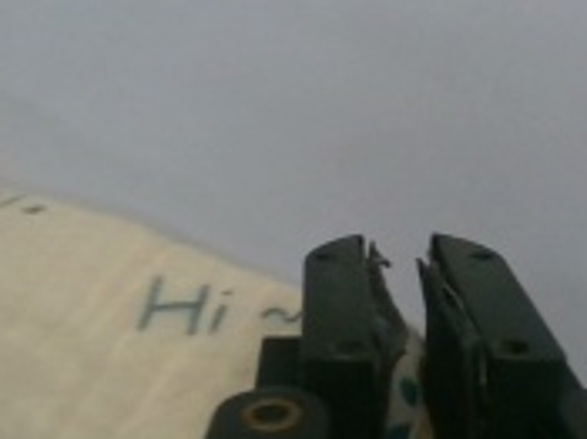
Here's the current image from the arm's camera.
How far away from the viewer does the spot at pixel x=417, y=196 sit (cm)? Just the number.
14.0

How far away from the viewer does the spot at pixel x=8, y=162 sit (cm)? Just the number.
15.8

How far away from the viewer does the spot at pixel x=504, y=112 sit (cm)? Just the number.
14.7

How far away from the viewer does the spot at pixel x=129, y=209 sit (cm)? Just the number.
14.8

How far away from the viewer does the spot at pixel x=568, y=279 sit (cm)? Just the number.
12.7

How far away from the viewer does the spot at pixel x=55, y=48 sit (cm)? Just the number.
17.5

